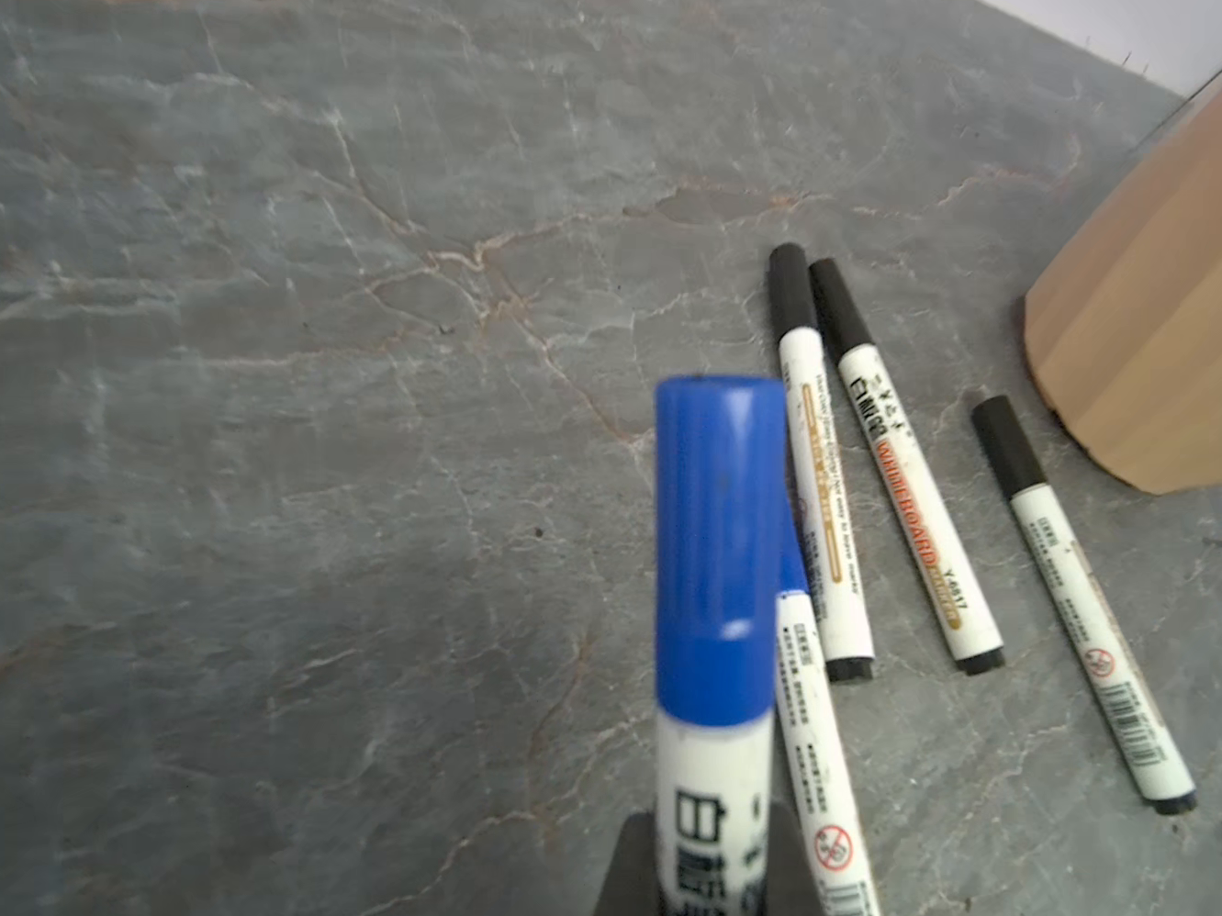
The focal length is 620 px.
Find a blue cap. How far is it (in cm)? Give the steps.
Pixel: (720, 416)
Edges: (720, 376), (722, 726)
Size in the image = √((722 - 720)² + (726 - 376)²) = 350 px
Actual size ≈ 3.3 cm
Depth = focal length · actual size / size in the image = 620 · 3.3 / 350 = 5.8 cm
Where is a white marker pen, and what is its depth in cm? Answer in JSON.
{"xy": [1105, 656], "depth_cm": 20.2}
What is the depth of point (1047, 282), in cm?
26.0
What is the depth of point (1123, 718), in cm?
19.8
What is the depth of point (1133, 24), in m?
0.471
